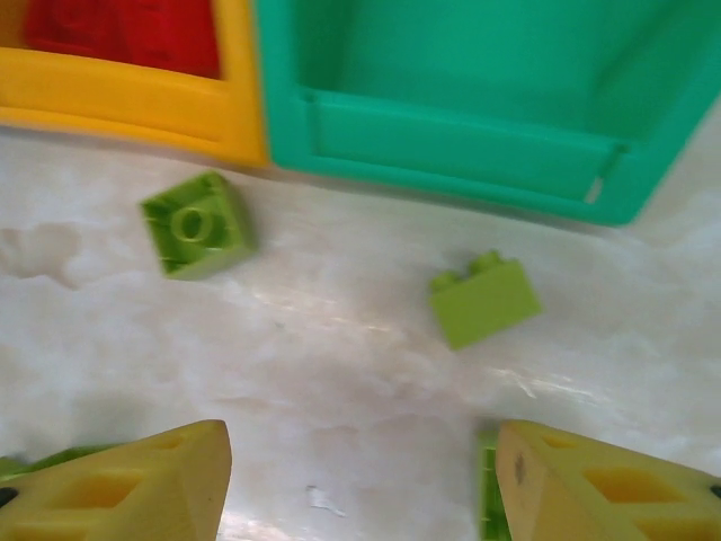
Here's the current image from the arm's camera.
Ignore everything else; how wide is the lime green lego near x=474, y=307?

around 0.021 m

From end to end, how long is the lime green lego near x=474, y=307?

around 0.031 m

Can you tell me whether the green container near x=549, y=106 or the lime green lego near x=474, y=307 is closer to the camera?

the lime green lego

